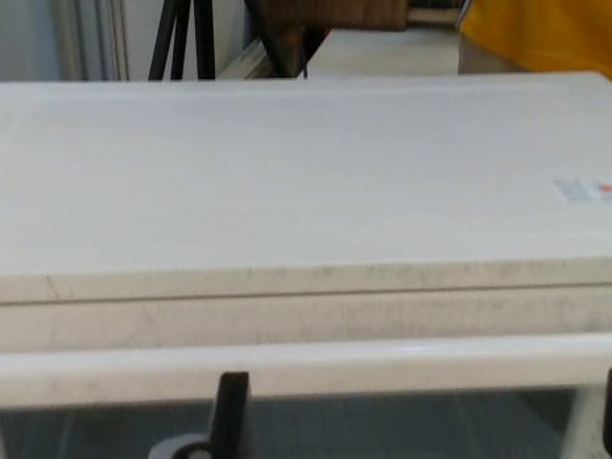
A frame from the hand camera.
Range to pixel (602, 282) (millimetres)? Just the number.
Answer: 412
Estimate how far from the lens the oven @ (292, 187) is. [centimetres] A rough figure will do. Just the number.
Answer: 48
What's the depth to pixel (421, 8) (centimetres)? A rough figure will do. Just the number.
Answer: 237
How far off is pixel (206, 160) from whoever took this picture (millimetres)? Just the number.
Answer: 515
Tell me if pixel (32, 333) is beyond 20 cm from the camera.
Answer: yes
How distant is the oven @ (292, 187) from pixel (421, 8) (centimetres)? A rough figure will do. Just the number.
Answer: 202
